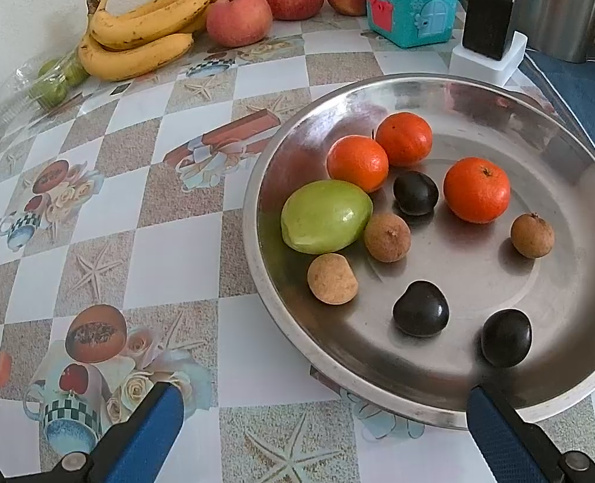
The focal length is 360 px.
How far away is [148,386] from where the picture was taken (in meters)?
0.174

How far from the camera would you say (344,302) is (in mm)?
175

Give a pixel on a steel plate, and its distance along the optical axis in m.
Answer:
(588, 176), 0.179 m

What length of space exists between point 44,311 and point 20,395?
65 mm

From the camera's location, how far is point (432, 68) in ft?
0.963

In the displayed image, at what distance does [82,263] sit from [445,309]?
0.788 feet

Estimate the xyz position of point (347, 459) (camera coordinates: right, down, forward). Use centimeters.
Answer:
(2.2, 9.9, 14.2)

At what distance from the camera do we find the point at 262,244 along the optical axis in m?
0.176

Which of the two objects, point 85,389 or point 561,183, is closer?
point 85,389

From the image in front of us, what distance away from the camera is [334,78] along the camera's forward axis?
292 millimetres

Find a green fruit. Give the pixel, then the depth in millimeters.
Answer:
[327, 216], 177 millimeters

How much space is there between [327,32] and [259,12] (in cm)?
7.8

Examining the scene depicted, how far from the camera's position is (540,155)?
208mm

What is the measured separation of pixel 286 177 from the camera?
0.691ft

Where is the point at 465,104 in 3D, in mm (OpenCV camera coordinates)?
(120, -105, 231)

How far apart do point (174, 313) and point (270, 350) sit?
0.205ft

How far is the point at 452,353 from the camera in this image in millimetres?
160

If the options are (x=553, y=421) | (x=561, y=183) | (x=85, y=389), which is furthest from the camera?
(x=561, y=183)

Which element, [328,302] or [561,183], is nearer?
[328,302]

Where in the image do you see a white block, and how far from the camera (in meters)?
[482, 65], 0.251 meters

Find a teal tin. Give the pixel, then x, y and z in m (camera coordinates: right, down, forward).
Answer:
(412, 0), at (0.100, -0.228, 0.268)
